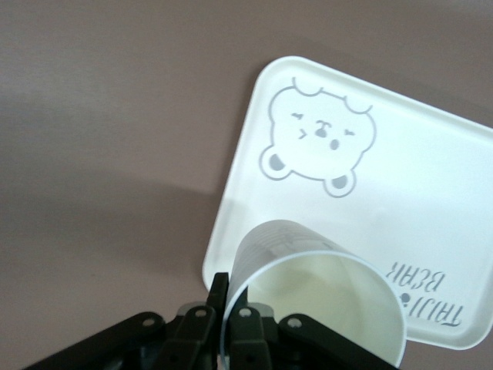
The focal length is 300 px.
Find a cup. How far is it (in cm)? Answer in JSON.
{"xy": [295, 271], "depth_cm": 21.0}
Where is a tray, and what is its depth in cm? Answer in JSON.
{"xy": [384, 173], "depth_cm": 28.1}
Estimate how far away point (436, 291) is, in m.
0.307
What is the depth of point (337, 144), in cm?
27.0
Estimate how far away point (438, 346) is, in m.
0.320
